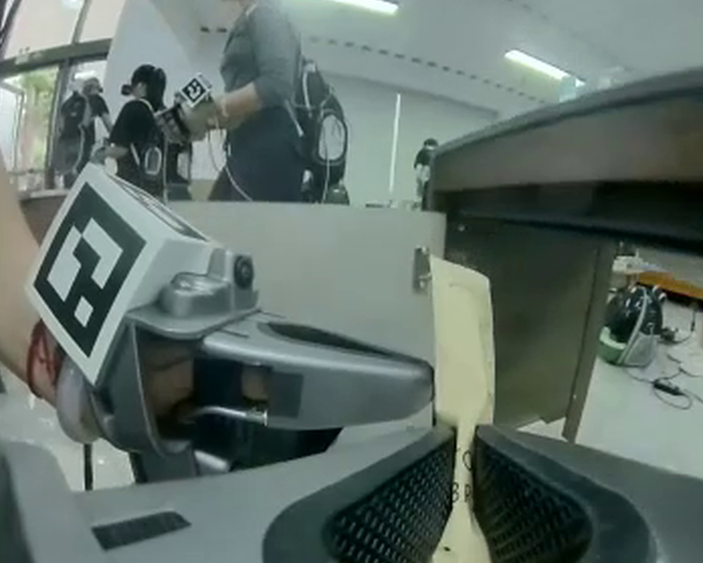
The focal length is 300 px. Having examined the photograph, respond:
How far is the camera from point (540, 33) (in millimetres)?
2157

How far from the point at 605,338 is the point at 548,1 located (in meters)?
3.095

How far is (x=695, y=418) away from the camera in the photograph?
60.0 cm

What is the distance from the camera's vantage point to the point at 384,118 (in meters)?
4.181

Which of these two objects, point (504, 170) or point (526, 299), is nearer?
point (504, 170)

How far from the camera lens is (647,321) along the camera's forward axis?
3.169ft

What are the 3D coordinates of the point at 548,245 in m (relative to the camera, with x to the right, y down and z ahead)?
(0.346, -0.068, 0.464)

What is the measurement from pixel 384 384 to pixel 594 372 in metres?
1.497

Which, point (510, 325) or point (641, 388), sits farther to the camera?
point (641, 388)

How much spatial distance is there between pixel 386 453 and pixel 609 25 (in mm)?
3911

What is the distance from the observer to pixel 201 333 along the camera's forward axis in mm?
141

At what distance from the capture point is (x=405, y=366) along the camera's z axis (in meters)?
0.142

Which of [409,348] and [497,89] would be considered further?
[497,89]

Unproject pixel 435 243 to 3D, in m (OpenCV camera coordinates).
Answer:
(0.112, -0.053, 0.407)

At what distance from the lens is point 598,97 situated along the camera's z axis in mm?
137

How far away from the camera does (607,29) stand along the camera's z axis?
71.25 inches

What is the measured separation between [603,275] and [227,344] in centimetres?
68.5
